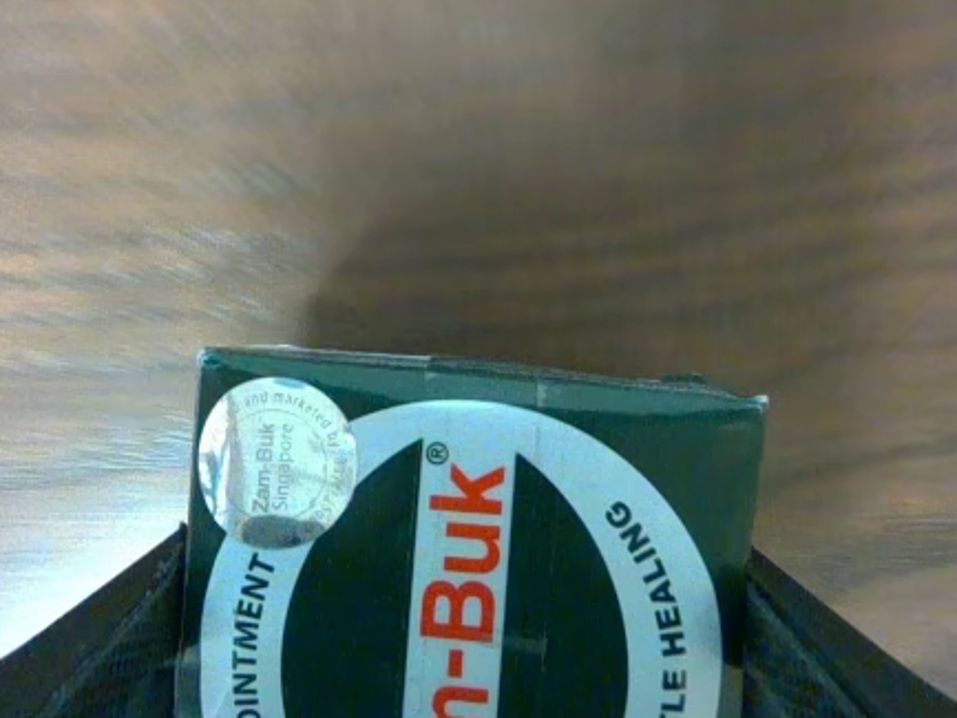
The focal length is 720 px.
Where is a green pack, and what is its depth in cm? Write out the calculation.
Position in the image: (469, 520)
Edge pixels: (189, 532), (742, 570)
Size in the image = sqrt((742 - 189)^2 + (570 - 532)^2) = 554 px
True size ≈ 5.8 cm
Distance from the camera = focal length * true size / size in the image = 720 * 5.8 / 554 = 7.5 cm
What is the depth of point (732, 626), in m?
0.07
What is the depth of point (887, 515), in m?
0.11
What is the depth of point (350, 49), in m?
0.11
